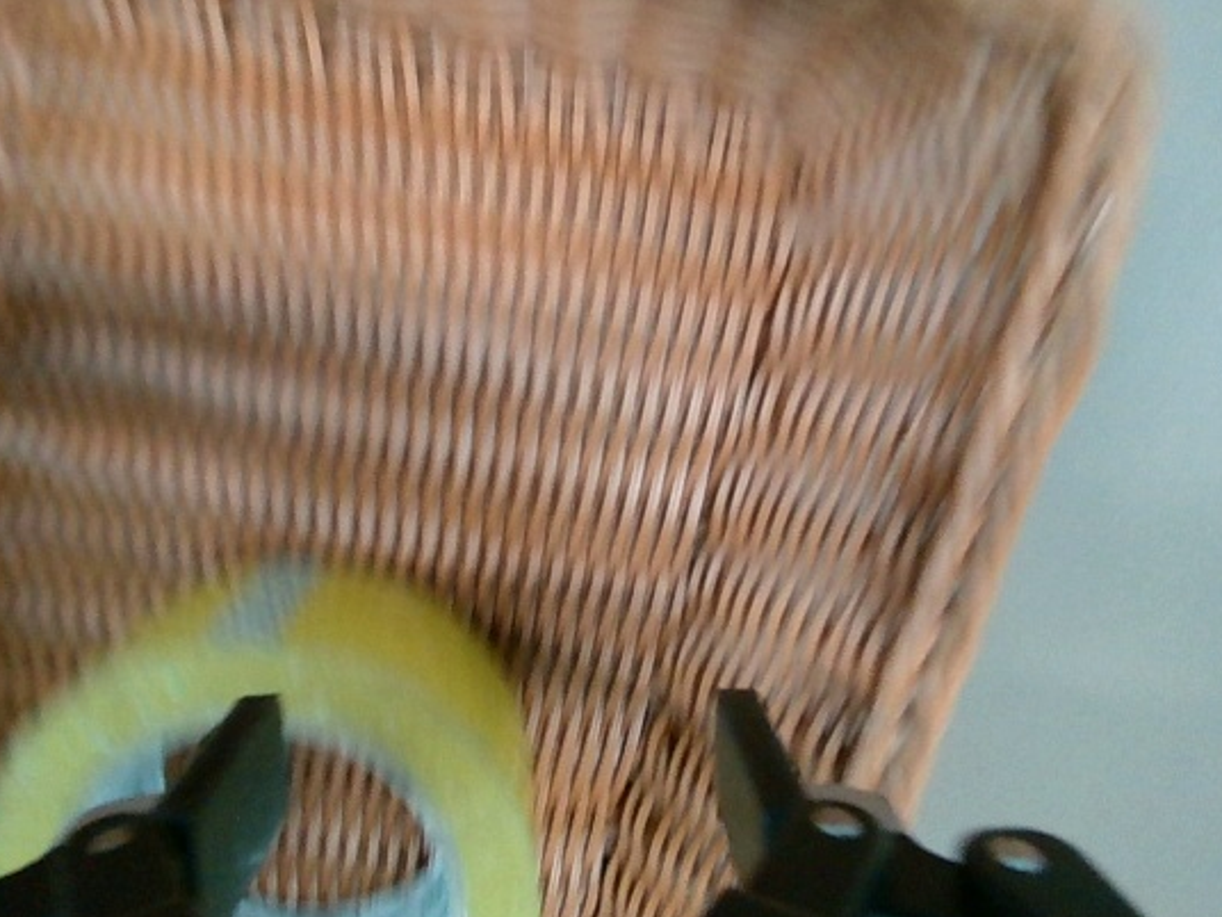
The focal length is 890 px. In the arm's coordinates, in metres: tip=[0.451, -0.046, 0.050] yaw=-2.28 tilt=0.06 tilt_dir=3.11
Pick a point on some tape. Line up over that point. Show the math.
Tape: pixel (404, 680)
Where the gripper would land: (501, 623)
Offset right in the image ≈ -0.018 m
Offset up in the image ≈ 0.007 m, after correcting for the viewing angle (in raw pixels, the point is below the landing spot)
Image right, in the arm's axes = (cos(yaw), sin(yaw)) = (cos(-2.28), sin(-2.28)) = (-0.651, -0.759)
Image up, in the arm's axes = (-sin(yaw), cos(yaw)) = (0.759, -0.651)
Move = offset right × image right + offset up × image up = -0.018 × (-0.651, -0.759) + 0.007 × (0.759, -0.651) = (0.017, 0.009) m
Target = tip + move = (0.451, -0.046) + (0.017, 0.009) = (0.468, -0.037) m
Length of the move = √(0.017² + 0.009²) = 0.019 m
Lined up to begin with (within 0.02 m)? 0.019 < 0.02, so yes
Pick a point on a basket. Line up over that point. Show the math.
Basket: pixel (618, 309)
Where the gripper would land: (501, 623)
Offset right in the image ≈ 0.027 m
Offset up in the image ≈ 0.073 m
Image right, in the arm's axes = (cos(yaw), sin(yaw)) = (cos(-2.28), sin(-2.28)) = (-0.651, -0.759)
Image up, in the arm's axes = (-sin(yaw), cos(yaw)) = (0.759, -0.651)
Move = offset right × image right + offset up × image up = 0.027 × (-0.651, -0.759) + 0.073 × (0.759, -0.651) = (0.038, -0.068) m
Target = tip + move = (0.451, -0.046) + (0.038, -0.068) = (0.489, -0.114) m
Length of the move = √(0.038² + (-0.068)²) = 0.078 m
Lined up to begin with (within 0.02 m)? 0.078 ≥ 0.02, so no
